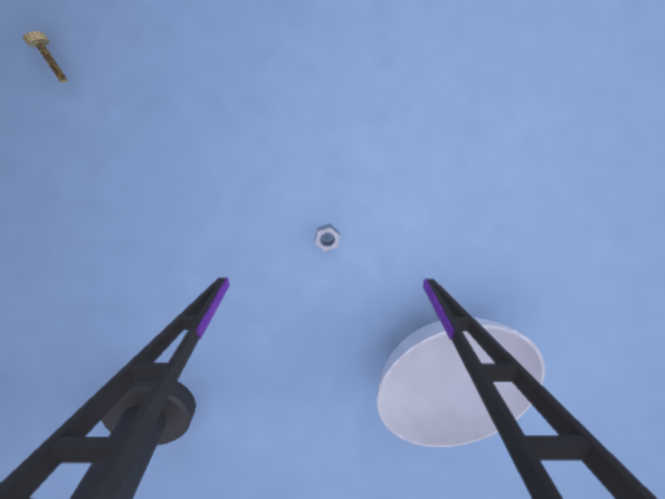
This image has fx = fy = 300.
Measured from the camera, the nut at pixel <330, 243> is two hundred sixty millimetres away.
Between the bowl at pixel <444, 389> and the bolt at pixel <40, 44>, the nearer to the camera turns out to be the bolt.
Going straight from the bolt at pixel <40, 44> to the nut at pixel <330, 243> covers two hundred thirty millimetres.
